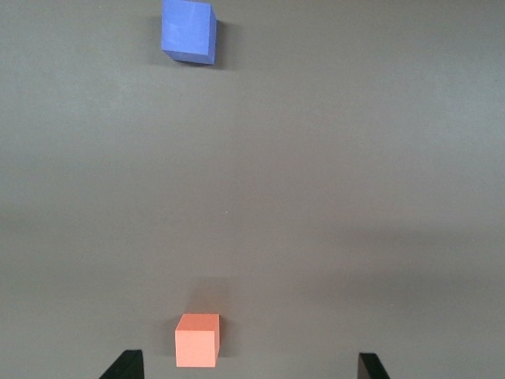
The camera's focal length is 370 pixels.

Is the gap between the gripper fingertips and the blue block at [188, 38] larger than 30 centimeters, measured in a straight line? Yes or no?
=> yes
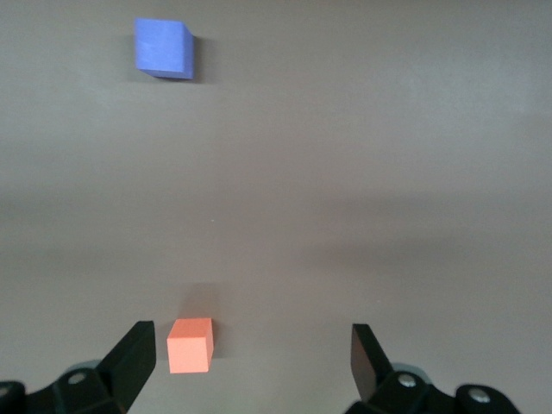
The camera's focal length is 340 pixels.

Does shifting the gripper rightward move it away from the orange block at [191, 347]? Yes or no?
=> yes
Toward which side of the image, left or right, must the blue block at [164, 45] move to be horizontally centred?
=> right
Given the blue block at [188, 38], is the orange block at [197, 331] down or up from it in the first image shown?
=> down
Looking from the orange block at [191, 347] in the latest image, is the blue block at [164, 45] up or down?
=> up
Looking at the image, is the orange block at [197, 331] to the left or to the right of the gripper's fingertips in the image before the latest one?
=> left
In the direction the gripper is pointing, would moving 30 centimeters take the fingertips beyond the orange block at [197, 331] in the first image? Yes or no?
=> no
